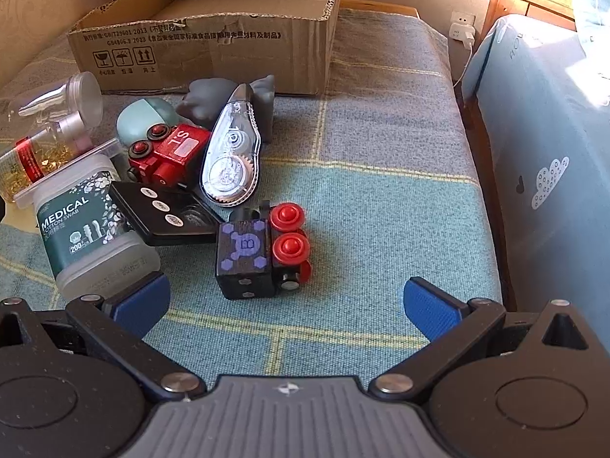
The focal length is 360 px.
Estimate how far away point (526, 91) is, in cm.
68.1
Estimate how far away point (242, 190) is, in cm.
23.5
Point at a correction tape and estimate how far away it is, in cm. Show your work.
Location: (231, 165)
Edges: (223, 207), (247, 83)
Size in pixels = √((247 − 223)² + (207 − 83)²) = 126 px
Real size ≈ 9.0 cm
Depth = focal length × real size ÷ size in pixels = 360 × 9.0 ÷ 126 = 25.7 cm
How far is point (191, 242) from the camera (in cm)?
19.4
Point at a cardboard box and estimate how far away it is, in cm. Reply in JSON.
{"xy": [241, 20], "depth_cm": 26.6}
